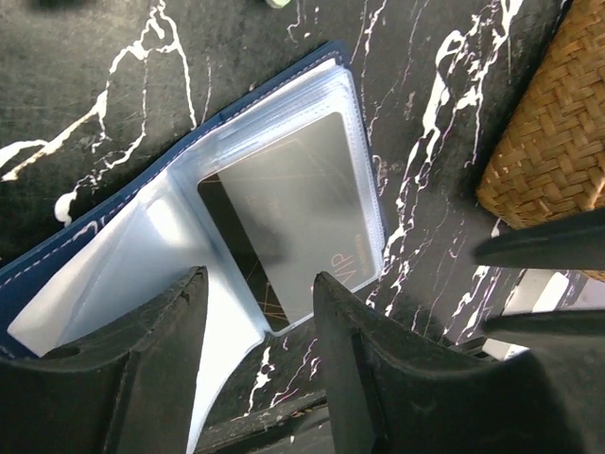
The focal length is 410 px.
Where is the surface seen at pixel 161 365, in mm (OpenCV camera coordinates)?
(-29, 28, 81)

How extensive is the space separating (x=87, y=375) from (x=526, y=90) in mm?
301

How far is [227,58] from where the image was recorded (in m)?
0.133

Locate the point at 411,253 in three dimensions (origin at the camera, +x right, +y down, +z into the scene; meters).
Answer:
(0.067, 0.017, 0.263)

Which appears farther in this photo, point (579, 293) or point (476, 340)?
point (579, 293)

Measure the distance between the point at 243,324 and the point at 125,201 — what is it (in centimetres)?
7.7

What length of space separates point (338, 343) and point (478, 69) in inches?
7.69

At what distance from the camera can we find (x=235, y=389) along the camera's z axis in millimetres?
203

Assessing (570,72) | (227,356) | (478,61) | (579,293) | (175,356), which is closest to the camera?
(175,356)

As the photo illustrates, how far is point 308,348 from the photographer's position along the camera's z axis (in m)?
0.230

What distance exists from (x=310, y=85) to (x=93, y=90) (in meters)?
0.070

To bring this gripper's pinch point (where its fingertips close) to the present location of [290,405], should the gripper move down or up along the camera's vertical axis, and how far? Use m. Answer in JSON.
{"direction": "down", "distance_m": 0.088}

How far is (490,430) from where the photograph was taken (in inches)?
1.61

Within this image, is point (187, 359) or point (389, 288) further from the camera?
point (389, 288)

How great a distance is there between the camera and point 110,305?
0.400 ft

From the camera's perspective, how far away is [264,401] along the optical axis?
8.79 inches

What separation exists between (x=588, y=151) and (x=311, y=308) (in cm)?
17.8

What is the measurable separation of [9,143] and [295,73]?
0.311 ft

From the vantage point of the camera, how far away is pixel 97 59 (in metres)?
0.108

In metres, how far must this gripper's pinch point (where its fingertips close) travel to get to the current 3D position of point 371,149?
0.088

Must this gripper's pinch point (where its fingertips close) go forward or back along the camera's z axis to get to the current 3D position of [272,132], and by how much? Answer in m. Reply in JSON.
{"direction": "back", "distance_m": 0.018}

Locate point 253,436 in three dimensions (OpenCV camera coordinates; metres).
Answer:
(-0.029, 0.125, 0.240)

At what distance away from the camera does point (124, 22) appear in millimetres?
109

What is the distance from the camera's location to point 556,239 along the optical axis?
0.127 m

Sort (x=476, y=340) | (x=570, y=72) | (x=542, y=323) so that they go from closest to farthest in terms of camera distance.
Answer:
(x=542, y=323)
(x=570, y=72)
(x=476, y=340)

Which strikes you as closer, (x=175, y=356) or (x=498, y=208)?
(x=175, y=356)

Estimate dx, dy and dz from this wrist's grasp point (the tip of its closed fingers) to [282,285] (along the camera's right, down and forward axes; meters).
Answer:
(0.008, 0.005, 0.018)
